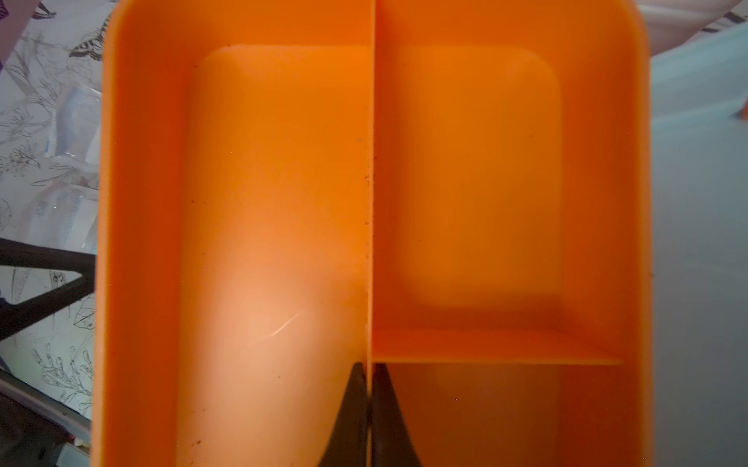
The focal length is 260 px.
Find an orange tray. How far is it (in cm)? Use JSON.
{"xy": [331, 236], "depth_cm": 10.1}
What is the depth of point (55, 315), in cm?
30.2
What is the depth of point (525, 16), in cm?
8.7
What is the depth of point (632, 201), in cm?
7.7
